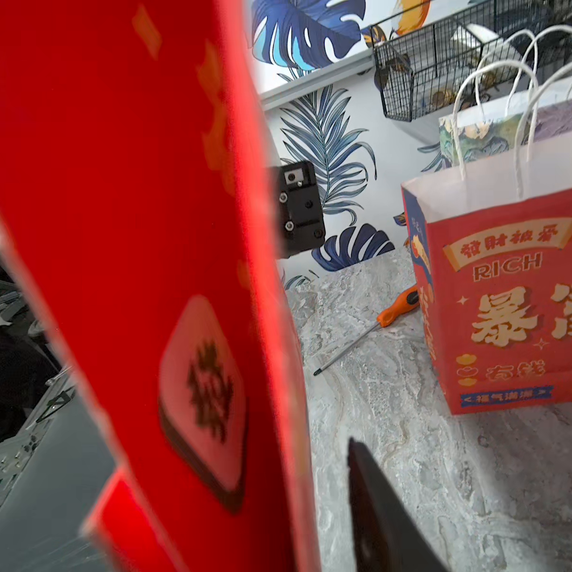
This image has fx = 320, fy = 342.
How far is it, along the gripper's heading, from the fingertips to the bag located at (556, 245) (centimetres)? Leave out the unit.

20.5

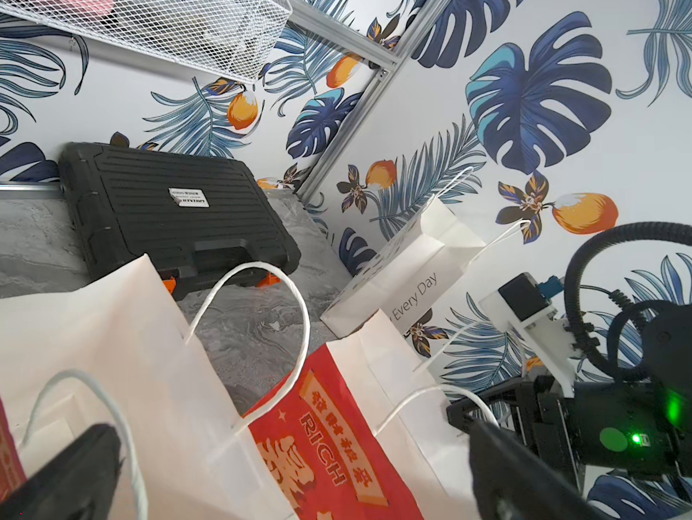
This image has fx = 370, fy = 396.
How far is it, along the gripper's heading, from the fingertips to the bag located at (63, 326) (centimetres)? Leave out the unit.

13.4

